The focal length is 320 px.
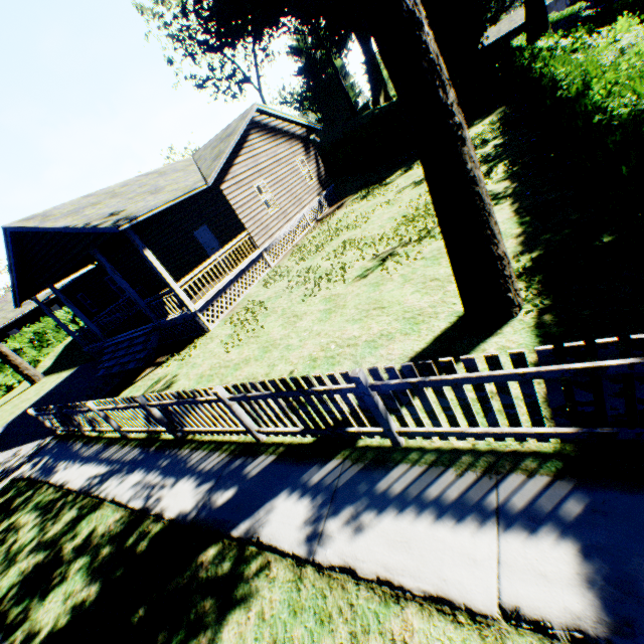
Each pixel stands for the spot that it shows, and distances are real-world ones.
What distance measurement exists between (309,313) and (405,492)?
5.99 m

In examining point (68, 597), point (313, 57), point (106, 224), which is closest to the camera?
point (68, 597)

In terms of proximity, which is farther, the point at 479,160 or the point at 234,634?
the point at 479,160

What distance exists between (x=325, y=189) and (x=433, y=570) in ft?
71.5

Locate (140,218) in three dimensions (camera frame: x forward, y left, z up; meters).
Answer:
(10.30, 5.81, 3.30)

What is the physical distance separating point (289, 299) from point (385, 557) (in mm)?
8428

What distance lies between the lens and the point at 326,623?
2867 millimetres

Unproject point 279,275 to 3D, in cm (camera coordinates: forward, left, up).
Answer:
(1385, 184, 201)

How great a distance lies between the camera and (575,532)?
254 cm

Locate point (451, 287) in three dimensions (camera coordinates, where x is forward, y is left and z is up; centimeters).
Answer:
(646, -259, 70)

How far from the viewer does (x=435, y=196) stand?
14.4 ft

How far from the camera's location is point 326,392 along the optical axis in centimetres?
398

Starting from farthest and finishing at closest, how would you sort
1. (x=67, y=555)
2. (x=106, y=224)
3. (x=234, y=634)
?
(x=106, y=224)
(x=67, y=555)
(x=234, y=634)

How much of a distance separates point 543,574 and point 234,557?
319cm

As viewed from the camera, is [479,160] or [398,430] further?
[479,160]

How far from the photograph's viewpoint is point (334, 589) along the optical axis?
10.0 feet

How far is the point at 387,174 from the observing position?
2098 centimetres

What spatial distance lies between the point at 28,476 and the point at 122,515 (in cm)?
622

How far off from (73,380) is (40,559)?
571 inches

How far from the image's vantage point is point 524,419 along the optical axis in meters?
3.57

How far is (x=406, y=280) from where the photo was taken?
7.68 metres

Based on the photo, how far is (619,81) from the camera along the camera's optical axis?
4438mm

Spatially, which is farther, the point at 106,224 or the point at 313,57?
the point at 313,57
